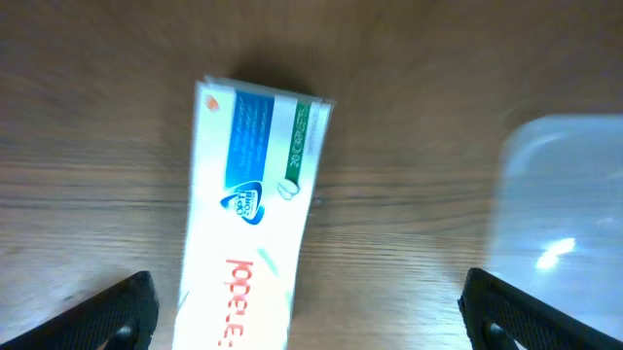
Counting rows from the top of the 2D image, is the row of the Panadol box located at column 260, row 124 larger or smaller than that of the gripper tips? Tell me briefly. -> The row number is smaller for the Panadol box located at column 260, row 124.
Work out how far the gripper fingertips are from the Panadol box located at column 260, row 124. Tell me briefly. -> Roughly 2.4 in.
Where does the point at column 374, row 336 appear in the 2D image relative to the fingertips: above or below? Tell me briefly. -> In the 2D image, the point at column 374, row 336 is below the fingertips.
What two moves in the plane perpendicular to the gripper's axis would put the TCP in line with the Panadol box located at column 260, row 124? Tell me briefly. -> Shift 0.7 in to the left and 1.5 in up.
